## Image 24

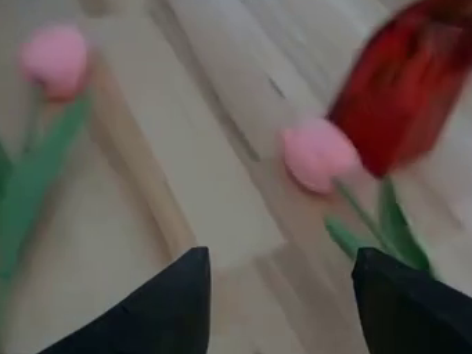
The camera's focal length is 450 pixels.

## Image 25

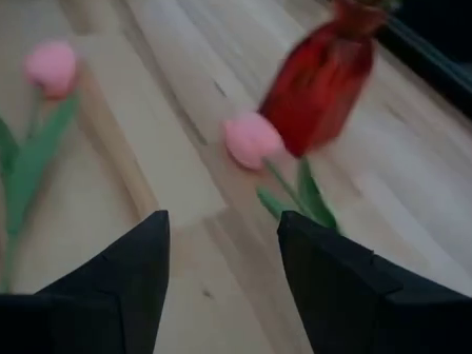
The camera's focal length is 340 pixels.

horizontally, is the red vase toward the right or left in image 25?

right

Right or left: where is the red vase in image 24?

right

